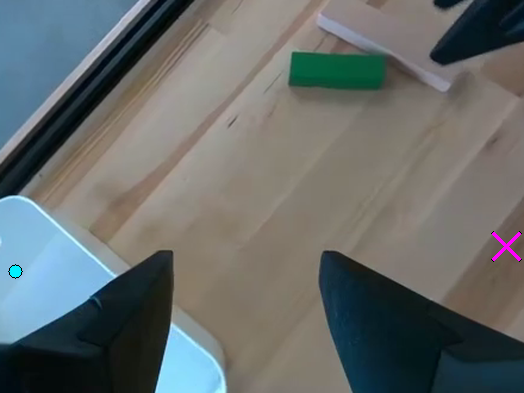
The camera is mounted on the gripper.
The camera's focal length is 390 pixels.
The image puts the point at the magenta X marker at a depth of 0.303 m.
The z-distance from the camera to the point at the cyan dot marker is 0.290 m.
